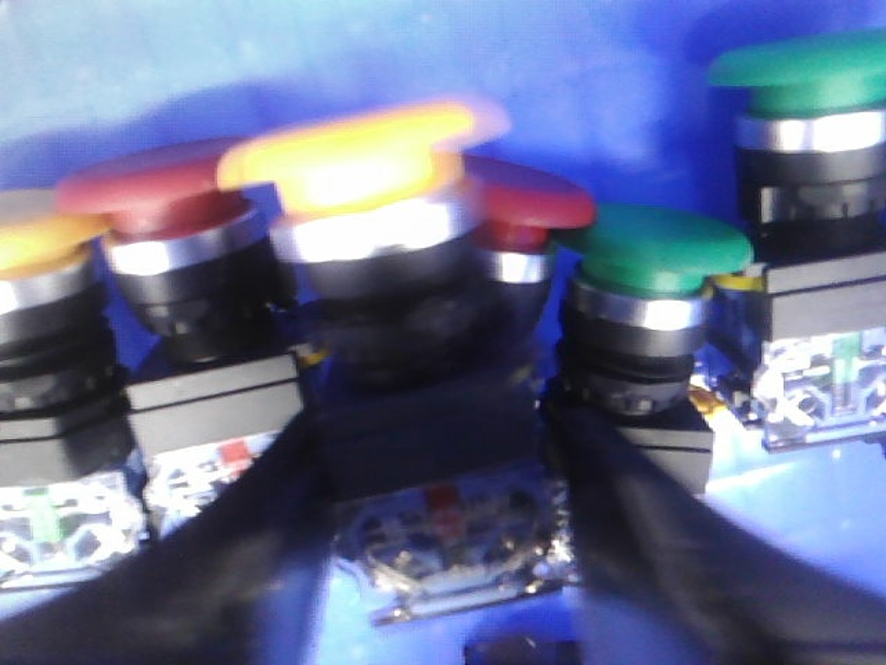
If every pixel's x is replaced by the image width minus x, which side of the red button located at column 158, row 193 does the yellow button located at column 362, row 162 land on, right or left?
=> left
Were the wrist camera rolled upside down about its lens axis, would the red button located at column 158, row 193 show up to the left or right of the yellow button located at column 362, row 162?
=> right
